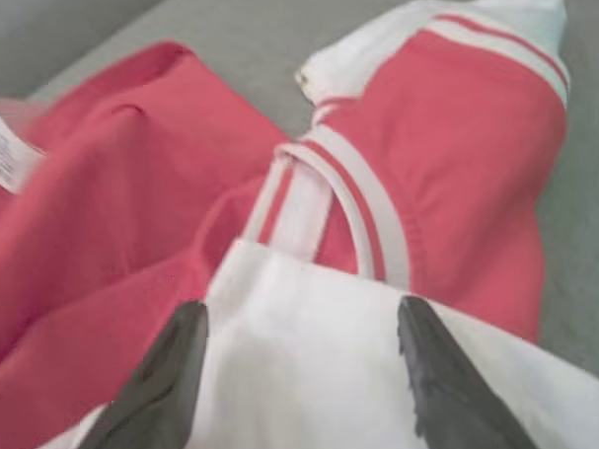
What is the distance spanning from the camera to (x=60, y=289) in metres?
0.142

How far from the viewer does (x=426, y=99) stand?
0.164 m

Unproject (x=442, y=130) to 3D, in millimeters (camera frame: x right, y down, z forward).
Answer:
(45, -29, 155)

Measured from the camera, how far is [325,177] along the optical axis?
0.477 ft

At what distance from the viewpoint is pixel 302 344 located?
0.117 meters

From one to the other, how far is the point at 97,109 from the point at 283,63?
98 mm

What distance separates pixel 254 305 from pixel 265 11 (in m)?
0.232

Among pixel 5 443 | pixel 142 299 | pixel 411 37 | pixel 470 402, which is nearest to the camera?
pixel 470 402

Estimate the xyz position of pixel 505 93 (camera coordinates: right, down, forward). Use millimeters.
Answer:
(67, -42, 159)

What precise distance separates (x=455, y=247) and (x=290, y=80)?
148mm

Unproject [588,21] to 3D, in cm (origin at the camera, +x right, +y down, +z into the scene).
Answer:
(15.3, -10.8, 26.2)

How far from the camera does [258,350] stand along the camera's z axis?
0.389 feet

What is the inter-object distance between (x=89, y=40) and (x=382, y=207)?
0.431m

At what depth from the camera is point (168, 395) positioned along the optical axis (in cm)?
7.8

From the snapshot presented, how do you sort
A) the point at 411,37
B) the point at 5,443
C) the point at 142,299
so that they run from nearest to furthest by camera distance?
the point at 5,443
the point at 142,299
the point at 411,37

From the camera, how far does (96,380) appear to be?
0.436 ft

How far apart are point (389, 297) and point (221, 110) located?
5.06 inches

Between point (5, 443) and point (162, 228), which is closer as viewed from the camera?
point (5, 443)

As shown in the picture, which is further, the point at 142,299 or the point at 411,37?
the point at 411,37

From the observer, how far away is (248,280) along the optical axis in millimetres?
130

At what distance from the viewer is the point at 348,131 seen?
16.0cm

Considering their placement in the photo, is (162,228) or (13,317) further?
(162,228)

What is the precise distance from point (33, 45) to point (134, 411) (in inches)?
18.09
